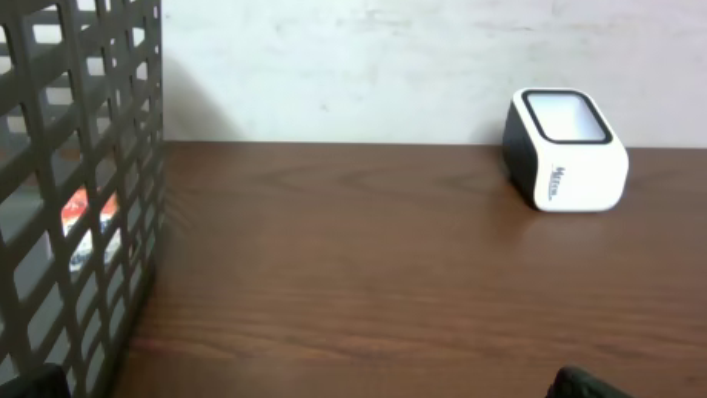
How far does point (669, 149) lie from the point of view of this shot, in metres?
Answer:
Estimated at 0.658 m.
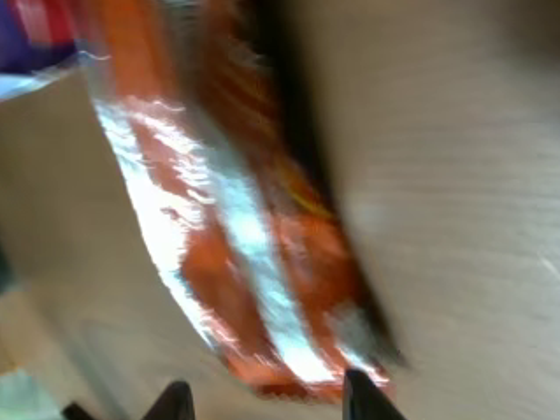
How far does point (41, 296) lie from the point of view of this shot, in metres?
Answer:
Estimated at 0.504 m.
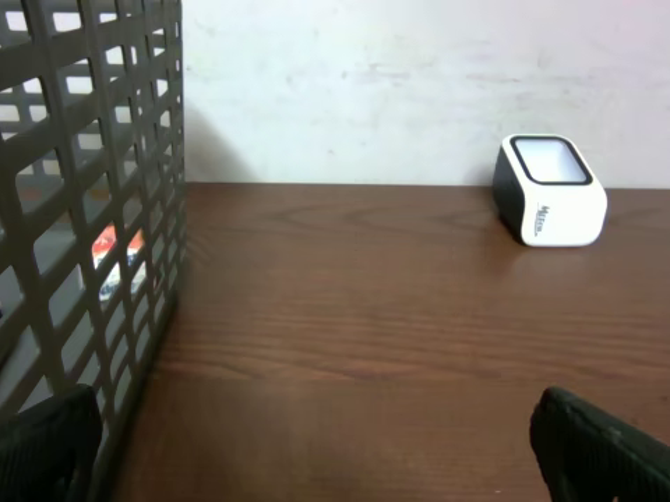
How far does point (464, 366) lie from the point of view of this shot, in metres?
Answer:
Estimated at 0.338 m.
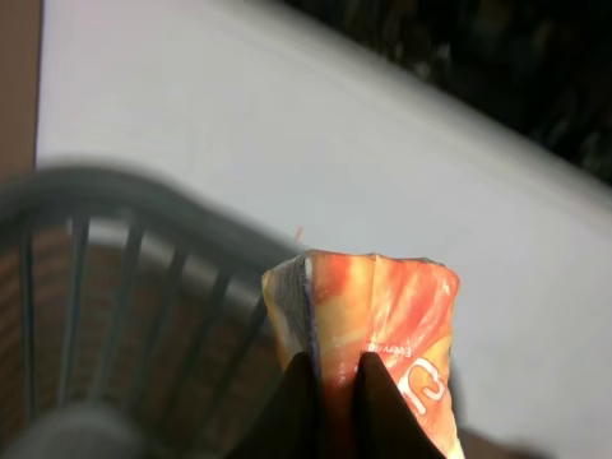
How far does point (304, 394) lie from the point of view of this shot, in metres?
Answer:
Estimated at 0.073 m.
